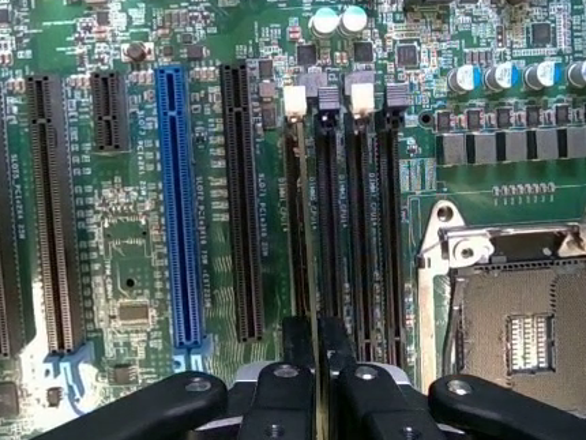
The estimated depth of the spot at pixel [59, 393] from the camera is 18.5 cm.
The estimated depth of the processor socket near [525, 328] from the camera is 19.1 cm.
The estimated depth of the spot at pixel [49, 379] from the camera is 18.4 cm.
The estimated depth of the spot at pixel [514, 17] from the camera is 17.9 cm.
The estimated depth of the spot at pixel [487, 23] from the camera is 17.9 cm.
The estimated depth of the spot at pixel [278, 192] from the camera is 18.1 cm.
